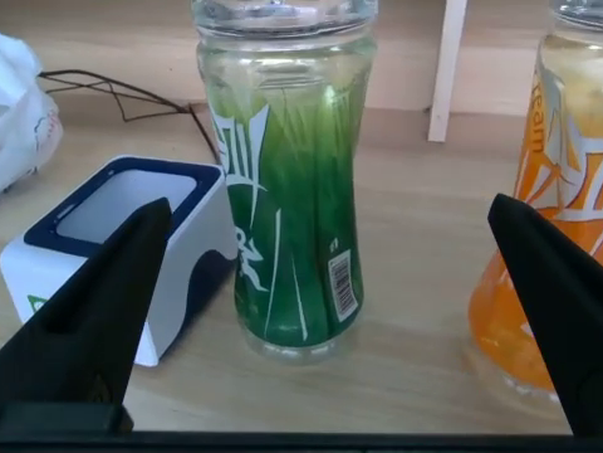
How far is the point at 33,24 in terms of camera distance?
2.129 ft

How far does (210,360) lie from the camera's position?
23.3 centimetres

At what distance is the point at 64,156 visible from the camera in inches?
19.06

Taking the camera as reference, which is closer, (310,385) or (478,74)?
(310,385)

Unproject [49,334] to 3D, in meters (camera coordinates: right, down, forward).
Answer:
(-0.046, 0.020, 0.075)

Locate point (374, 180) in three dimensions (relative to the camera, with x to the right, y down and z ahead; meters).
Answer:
(0.070, -0.043, 0.389)

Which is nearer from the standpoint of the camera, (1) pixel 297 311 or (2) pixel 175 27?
(1) pixel 297 311

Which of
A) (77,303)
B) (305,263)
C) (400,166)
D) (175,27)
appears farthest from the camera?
(175,27)

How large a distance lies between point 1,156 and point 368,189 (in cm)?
34.5

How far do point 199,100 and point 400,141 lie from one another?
336 mm

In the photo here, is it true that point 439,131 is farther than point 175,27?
No

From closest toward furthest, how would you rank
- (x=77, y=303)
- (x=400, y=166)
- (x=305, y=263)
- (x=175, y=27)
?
(x=77, y=303), (x=305, y=263), (x=400, y=166), (x=175, y=27)

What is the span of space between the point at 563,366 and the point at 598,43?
0.315 feet

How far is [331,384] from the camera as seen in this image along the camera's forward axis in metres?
0.216

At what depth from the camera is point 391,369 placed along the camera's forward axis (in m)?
0.221

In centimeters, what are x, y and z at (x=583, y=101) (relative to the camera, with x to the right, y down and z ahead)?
(8.8, -3.9, 12.7)

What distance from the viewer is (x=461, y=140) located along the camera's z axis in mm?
445

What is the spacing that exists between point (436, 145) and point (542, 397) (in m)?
0.297

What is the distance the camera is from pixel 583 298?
8.4 centimetres

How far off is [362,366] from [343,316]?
3.6cm

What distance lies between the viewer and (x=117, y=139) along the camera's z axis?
521 mm

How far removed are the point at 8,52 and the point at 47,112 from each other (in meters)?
0.095

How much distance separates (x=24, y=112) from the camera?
414 mm
